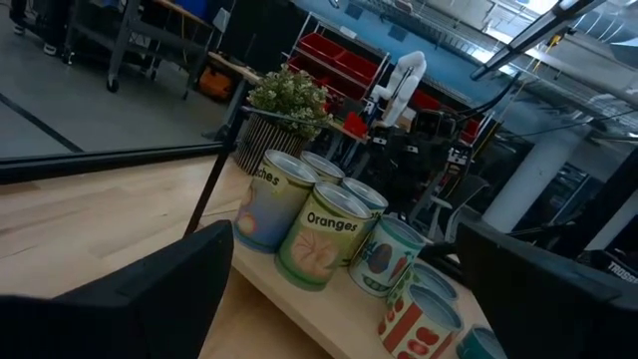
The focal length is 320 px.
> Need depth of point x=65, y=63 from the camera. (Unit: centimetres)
307 centimetres or so.
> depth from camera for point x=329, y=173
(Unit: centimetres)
I'd say 42 centimetres.
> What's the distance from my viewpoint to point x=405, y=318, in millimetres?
About 302 millimetres.
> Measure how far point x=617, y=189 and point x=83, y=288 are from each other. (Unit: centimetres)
81 centimetres
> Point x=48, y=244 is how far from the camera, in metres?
Approximately 0.28 metres.
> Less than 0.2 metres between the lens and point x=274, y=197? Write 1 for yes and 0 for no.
0
